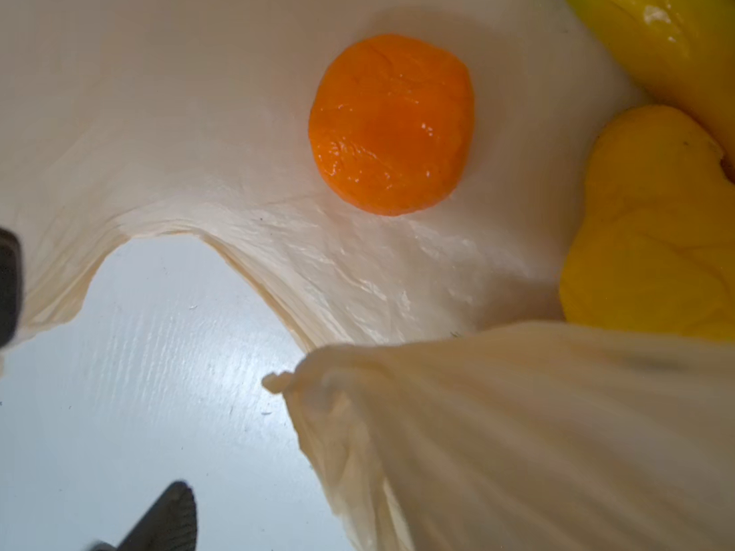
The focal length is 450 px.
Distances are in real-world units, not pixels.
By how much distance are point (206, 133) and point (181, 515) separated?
0.489ft

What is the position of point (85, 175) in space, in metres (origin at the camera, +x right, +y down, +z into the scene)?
(-0.132, -0.044, 0.195)

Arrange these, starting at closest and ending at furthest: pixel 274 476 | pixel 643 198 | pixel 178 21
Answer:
pixel 643 198
pixel 178 21
pixel 274 476

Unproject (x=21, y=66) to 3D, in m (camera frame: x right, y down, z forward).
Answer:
(-0.161, -0.091, 0.189)

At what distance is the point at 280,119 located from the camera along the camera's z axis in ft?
0.605

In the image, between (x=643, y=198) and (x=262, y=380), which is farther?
(x=262, y=380)

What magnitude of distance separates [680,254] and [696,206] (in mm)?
15

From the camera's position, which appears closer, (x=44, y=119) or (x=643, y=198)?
(x=643, y=198)

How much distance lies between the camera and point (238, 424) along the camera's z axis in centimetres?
20.9

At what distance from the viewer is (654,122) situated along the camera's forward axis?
14.7cm

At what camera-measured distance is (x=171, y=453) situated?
0.702 feet

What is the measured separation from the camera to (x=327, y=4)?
17.6 cm

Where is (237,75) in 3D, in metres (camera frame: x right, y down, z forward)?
(-0.056, -0.080, 0.183)

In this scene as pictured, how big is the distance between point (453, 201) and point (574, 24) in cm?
7.3

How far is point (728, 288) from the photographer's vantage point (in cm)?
13.2

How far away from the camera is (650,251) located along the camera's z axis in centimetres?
13.8

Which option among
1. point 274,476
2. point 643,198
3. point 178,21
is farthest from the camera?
point 274,476

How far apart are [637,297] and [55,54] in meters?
0.246

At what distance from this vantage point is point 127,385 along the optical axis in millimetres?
210

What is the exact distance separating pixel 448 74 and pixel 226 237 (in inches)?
4.32

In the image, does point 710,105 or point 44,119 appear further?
point 44,119

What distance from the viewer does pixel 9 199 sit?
20.0 centimetres

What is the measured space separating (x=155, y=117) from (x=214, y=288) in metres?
0.076
